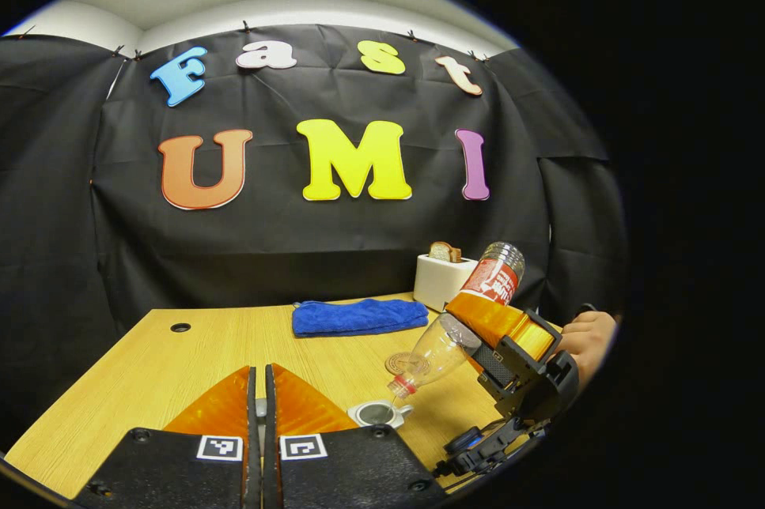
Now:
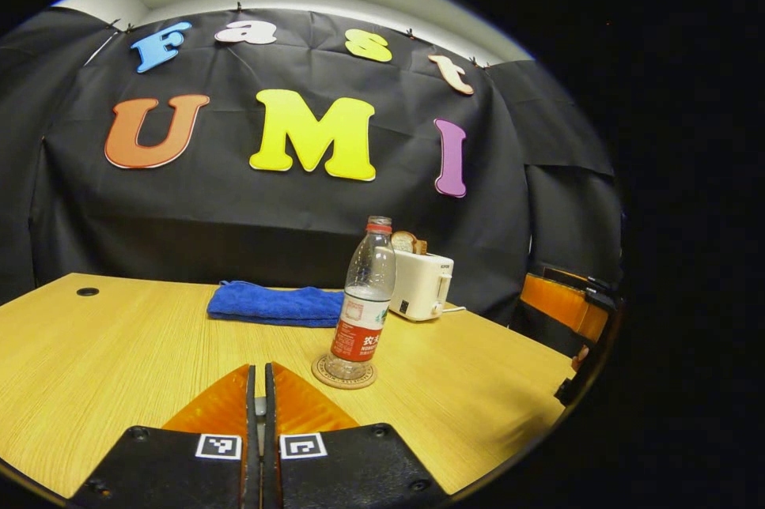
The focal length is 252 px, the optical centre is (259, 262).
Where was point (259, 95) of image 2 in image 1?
[299, 127]
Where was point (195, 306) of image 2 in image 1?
[281, 328]
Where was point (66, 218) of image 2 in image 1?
[134, 258]
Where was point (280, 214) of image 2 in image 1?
[337, 239]
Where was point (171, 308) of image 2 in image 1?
[263, 332]
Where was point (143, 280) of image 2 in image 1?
[223, 308]
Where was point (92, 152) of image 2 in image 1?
[150, 195]
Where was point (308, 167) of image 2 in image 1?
[355, 194]
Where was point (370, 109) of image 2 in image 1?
[399, 129]
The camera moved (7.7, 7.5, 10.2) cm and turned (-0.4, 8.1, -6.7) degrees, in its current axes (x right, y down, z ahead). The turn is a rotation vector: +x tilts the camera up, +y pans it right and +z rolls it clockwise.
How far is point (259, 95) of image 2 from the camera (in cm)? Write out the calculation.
Match in image 1: (299, 127)
Lens distortion: too large to triangulate
Estimated depth ≈ 56.4 cm
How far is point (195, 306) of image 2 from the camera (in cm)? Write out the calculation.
Match in image 1: (281, 328)
Lens distortion: too large to triangulate
Estimated depth ≈ 48.3 cm
